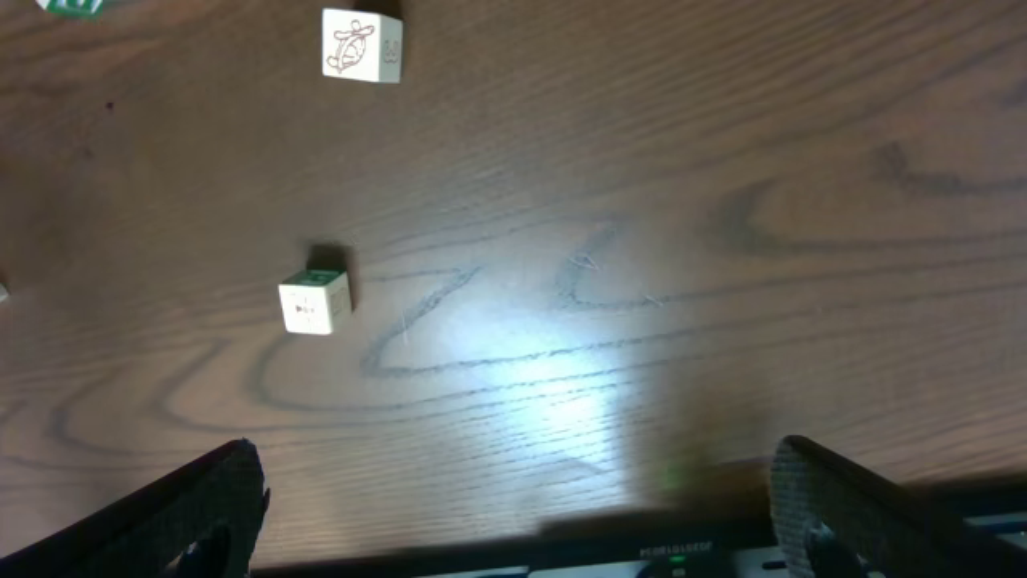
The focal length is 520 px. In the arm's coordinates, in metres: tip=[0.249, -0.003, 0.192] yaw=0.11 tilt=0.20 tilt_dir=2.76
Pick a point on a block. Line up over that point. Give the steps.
Block: pixel (361, 34)
Where the gripper would land: (577, 229)
Error right in the image ~ -0.103 m
Error up in the image ~ 0.096 m
Image right, in the arm's axes = (cos(yaw), sin(yaw)) = (cos(0.11), sin(0.11)) = (0.994, 0.110)
Image up, in the arm's axes = (-sin(yaw), cos(yaw)) = (-0.110, 0.994)
Move = error right * image right + error up * image up = -0.103 * (0.994, 0.110) + 0.096 * (-0.110, 0.994) = (-0.113, 0.084) m
New position = tip + move = (0.249, -0.003) + (-0.113, 0.084) = (0.136, 0.081) m
Distance to move = sqrt((-0.113)**2 + 0.084**2) = 0.141 m
Lined up before the move (within 0.02 m)? 0.141 >= 0.02, so no
